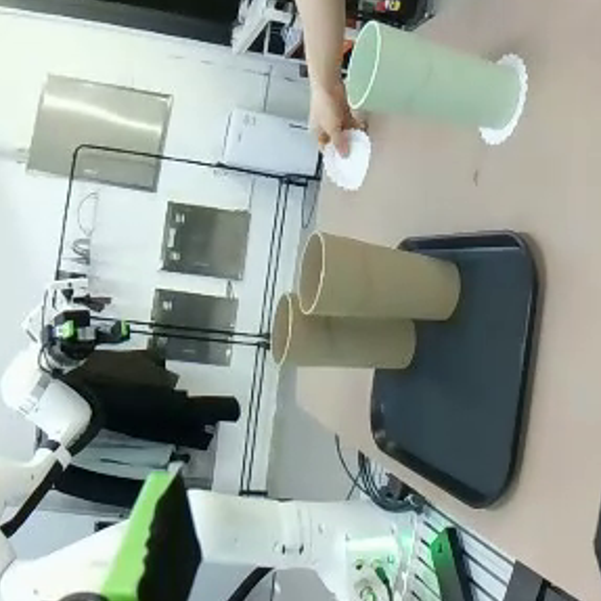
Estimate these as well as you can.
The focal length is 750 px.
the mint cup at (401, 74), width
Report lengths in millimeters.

roughly 74 mm

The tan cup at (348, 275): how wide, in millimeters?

roughly 73 mm

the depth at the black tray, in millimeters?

roughly 785 mm

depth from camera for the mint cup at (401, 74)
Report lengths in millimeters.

roughly 676 mm

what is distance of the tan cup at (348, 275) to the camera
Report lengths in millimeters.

roughly 741 mm

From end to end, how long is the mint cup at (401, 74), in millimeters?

roughly 173 mm

